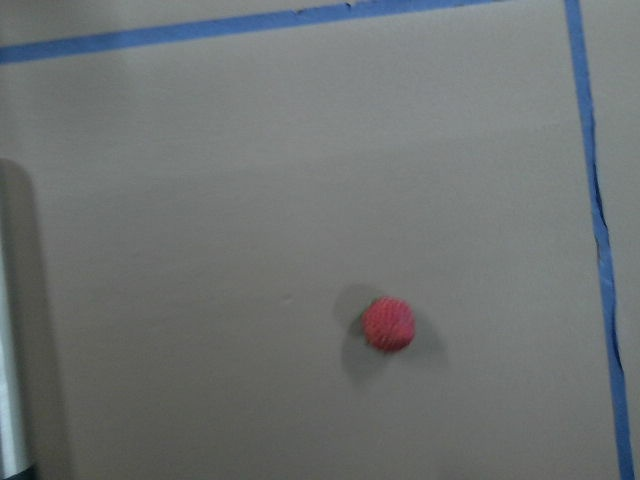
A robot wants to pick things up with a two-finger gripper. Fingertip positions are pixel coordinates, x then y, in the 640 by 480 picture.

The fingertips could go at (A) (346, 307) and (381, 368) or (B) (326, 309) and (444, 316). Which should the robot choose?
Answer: B

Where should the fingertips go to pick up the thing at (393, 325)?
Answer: [[354, 353], [416, 289]]

